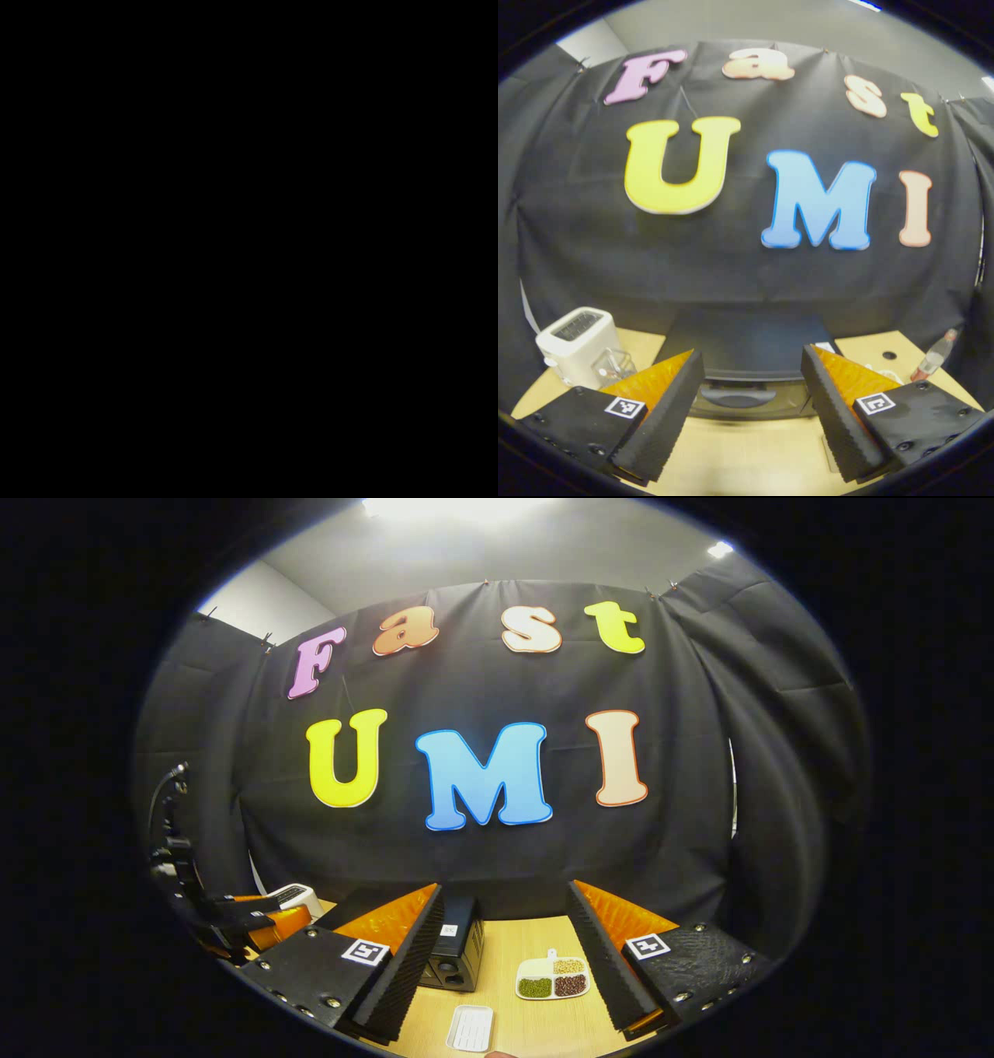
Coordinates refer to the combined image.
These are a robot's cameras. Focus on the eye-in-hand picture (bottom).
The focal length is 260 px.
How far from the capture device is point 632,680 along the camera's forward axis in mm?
602

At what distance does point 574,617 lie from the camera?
61.0 cm

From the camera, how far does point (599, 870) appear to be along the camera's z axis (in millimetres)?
620

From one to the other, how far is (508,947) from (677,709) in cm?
89.9

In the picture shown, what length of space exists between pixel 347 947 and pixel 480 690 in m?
0.654

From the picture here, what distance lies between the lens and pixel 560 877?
62.5 cm

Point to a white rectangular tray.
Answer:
(471, 1029)

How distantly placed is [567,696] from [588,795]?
11.93 inches

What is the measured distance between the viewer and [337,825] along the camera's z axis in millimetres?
621

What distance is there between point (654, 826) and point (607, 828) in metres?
0.160

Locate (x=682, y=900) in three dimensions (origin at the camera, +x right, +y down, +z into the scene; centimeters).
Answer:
(61.0, 43.9, 55.7)

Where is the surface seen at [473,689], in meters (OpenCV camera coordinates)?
(-0.067, -0.287, 0.614)

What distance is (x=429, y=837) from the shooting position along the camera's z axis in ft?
2.064

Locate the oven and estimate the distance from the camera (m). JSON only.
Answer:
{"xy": [454, 948], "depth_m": 0.328}

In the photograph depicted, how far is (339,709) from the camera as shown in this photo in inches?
24.04

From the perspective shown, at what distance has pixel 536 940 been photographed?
52.0cm
